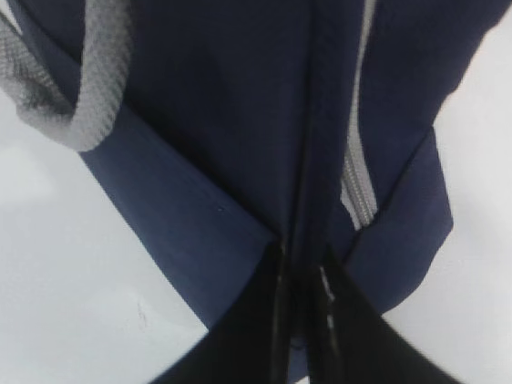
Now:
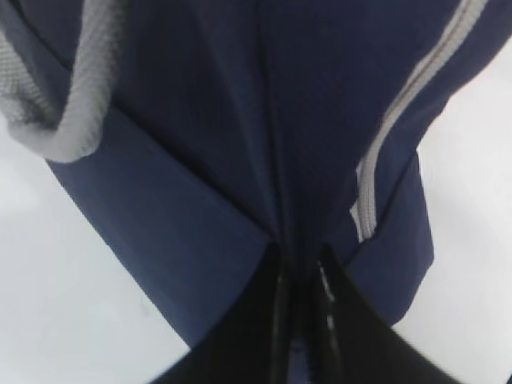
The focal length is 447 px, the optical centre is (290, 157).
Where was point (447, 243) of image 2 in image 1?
[462, 239]
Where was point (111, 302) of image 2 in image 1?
[107, 296]
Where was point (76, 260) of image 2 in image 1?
[69, 251]
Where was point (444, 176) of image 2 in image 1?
[459, 167]
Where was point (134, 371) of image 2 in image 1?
[131, 368]
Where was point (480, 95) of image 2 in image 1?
[499, 81]
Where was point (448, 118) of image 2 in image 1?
[465, 105]
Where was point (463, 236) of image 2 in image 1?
[478, 231]
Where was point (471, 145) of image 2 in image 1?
[489, 135]
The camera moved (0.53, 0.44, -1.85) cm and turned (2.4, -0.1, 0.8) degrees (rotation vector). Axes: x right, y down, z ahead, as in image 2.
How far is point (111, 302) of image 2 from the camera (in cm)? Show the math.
In image 1: (107, 296)
Lens distortion: small
Without the rotation = (107, 296) rotated by (-2.4, 0.1, -0.8) degrees = (107, 319)
Shift in y = 319 - 302 = 17 px
Pixels from centre = 319 - 157 = 162 px
Depth = (focal length · move down - pixels from centre · move ahead) / shift = (447 · 0.44 - 162 · (-1.85)) / 17 = (196.68 - (-299.7)) / 17 = 496.38 / 17 = 29.2 cm
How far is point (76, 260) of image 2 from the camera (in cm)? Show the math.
In image 1: (69, 251)
Lens distortion: small
Without the rotation = (69, 251) rotated by (-2.4, 0.1, -0.8) degrees = (69, 274)
Shift in y = 274 - 260 = 14 px
Pixels from centre = 274 - 157 = 117 px
Depth = (focal length · move down - pixels from centre · move ahead) / shift = (447 · 0.44 - 117 · (-1.85)) / 14 = (196.68 - (-216.45)) / 14 = 413.13 / 14 = 29.5 cm
